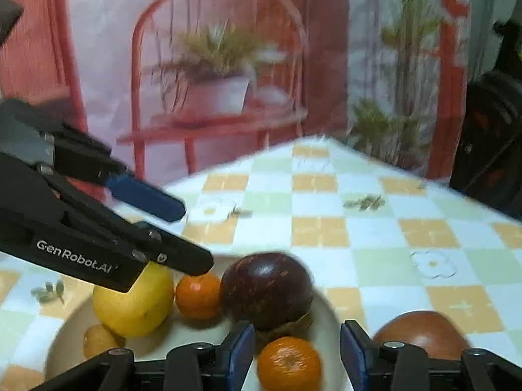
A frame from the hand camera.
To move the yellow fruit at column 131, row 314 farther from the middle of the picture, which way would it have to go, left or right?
left
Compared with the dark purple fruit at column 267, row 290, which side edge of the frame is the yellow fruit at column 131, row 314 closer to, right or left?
left
